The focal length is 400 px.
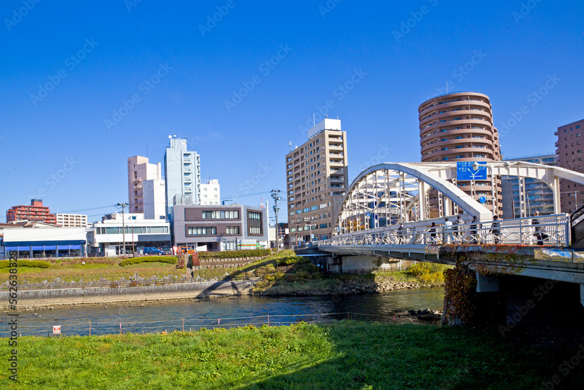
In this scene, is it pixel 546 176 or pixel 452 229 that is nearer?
pixel 452 229

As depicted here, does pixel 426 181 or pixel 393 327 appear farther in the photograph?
pixel 426 181

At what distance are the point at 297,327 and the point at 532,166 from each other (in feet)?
77.1

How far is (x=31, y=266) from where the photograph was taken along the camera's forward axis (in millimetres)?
51406

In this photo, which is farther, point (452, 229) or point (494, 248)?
point (452, 229)

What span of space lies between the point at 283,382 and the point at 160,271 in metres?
39.7

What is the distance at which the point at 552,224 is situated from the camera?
12.9m

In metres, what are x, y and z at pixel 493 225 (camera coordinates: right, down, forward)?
(9.69, 1.49, 19.41)

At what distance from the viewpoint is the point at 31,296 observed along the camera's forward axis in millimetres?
41594

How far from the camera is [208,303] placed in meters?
40.3

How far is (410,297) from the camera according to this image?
131ft

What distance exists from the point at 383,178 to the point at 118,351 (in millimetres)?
48357

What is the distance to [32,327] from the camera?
28344 mm

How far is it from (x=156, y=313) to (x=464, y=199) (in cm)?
2720

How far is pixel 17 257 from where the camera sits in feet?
204

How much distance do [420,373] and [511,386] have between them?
269cm

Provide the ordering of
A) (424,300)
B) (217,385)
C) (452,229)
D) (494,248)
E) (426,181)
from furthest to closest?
(424,300) → (426,181) → (452,229) → (494,248) → (217,385)

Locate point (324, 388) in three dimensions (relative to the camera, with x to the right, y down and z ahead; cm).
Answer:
(103, 604, 1259)

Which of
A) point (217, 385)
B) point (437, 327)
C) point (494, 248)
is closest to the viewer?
point (217, 385)

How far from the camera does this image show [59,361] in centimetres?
1533

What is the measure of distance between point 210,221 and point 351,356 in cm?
5966

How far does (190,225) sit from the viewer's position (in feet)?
234

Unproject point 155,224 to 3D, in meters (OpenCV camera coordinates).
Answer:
(-25.29, 5.39, 74.38)
